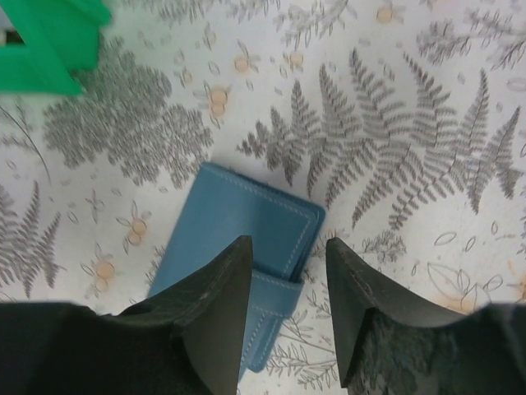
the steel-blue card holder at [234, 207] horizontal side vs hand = left
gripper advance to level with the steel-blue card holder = 1.6 inches
